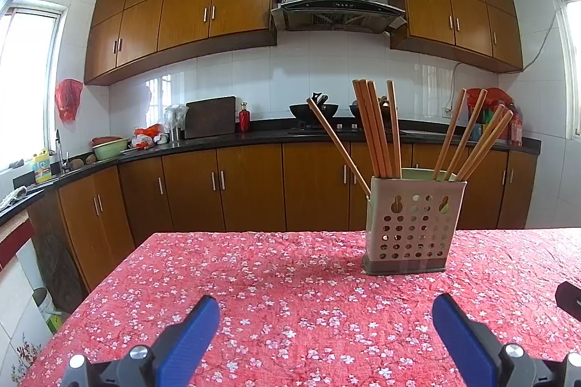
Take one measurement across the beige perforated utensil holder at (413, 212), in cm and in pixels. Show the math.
Real size: about 15.6 cm
Edge pixels: (411, 273), (419, 168)
Size in pixels = sqrt((419 - 411)^2 + (273 - 168)^2) = 105 px
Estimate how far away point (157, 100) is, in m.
1.623
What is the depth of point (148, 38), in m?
1.112
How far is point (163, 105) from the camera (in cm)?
164.9
